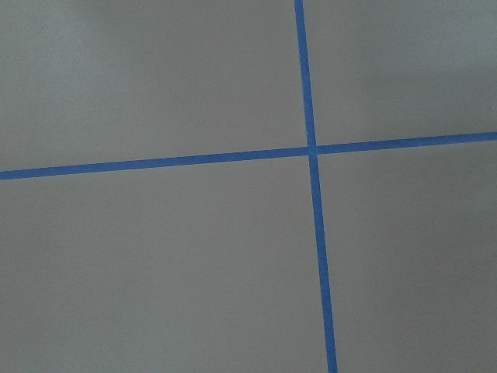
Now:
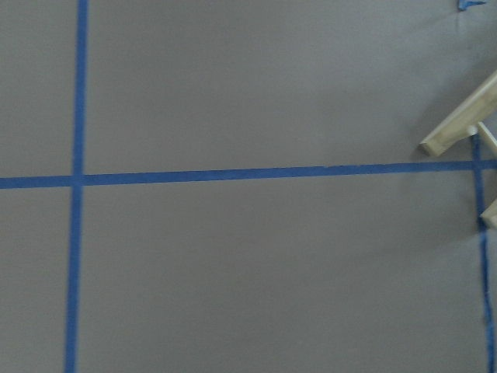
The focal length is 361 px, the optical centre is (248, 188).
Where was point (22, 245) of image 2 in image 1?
[275, 202]
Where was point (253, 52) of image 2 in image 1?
[449, 34]
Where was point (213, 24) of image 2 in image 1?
[412, 13]
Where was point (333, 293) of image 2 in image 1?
out of view
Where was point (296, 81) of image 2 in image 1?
[489, 57]
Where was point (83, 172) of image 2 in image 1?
[317, 144]
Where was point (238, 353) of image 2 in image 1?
[454, 291]
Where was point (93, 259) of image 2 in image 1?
[330, 212]
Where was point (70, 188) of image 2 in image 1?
[306, 157]
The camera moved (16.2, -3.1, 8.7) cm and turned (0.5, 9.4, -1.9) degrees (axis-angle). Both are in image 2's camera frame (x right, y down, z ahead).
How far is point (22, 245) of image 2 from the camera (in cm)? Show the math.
Same point in image 1: (275, 202)
Lens distortion: small
With the camera's turn undone = (275, 202) rotated by (-0.5, -9.4, 1.9) degrees = (215, 205)
Parallax in x = 215 - 22 = 193 px
Pixels from centre = 215 - 248 = -33 px
Depth = (focal length * move right - pixels from centre * move ahead) / parallax = (361 * 16.2 - (-33) * 8.7) / 193 = (5848.2 - (-287.1)) / 193 = 6135.3 / 193 = 31.8 cm
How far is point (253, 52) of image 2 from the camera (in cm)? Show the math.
Same point in image 1: (449, 34)
Lens distortion: small
With the camera's turn undone = (449, 34) rotated by (-0.5, -9.4, 1.9) degrees = (381, 54)
Parallax in x = 381 - 253 = 128 px
Pixels from centre = 381 - 248 = 133 px
Depth = (focal length * move right - pixels from centre * move ahead) / parallax = (361 * 16.2 - 133 * 8.7) / 128 = (5848.2 - 1157.1) / 128 = 4691.1 / 128 = 36.6 cm
